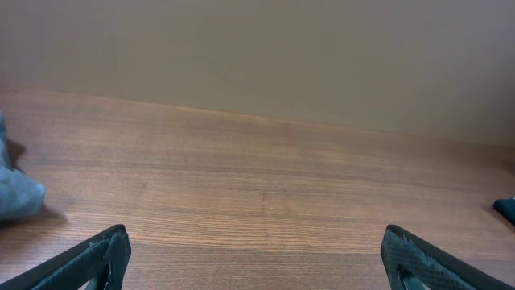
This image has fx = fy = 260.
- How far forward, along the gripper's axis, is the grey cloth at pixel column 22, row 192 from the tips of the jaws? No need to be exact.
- 13 centimetres from the fingertips.
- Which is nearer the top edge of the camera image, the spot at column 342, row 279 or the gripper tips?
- The gripper tips are closer to the top edge than the spot at column 342, row 279.
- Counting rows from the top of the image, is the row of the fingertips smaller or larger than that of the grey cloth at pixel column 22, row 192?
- The row number is larger for the fingertips.
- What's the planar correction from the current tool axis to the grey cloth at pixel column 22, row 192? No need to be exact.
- You'd move 23 centimetres left and 8 centimetres down.
